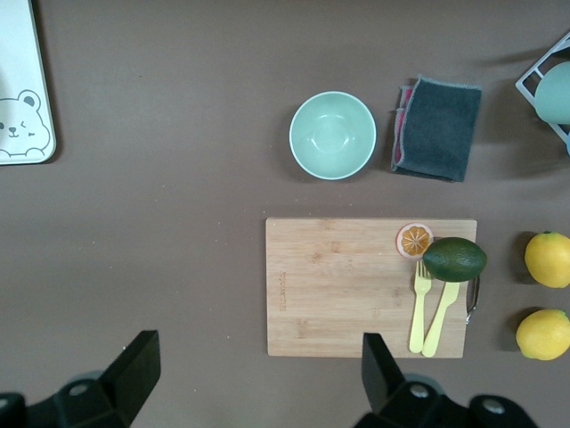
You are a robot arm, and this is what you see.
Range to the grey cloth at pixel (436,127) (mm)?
Approximately 503 millimetres.
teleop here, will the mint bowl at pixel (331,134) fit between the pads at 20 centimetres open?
yes
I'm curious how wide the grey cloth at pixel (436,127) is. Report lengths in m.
Approximately 0.119 metres.
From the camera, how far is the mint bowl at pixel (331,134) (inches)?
Maybe 20.3 inches.
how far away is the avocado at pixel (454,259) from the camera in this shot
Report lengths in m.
Depth: 0.484 metres.
